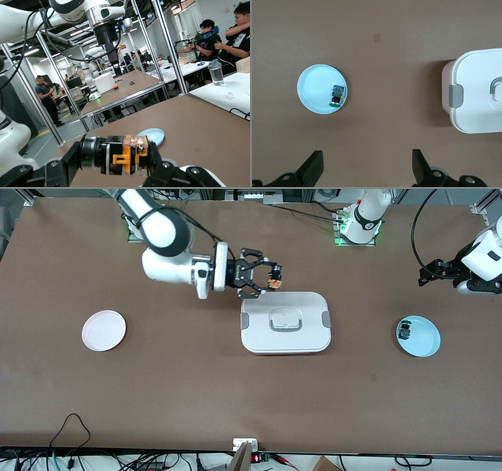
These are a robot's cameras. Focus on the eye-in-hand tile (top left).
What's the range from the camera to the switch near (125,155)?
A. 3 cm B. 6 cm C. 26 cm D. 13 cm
D
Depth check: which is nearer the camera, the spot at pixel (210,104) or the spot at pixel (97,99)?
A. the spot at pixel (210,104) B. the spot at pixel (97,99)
A
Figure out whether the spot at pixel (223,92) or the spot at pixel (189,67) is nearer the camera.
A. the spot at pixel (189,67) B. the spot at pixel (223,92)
B
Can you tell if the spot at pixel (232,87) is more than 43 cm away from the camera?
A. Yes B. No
A
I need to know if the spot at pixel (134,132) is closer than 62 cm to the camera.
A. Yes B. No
B
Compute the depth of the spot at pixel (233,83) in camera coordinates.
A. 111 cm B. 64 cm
A
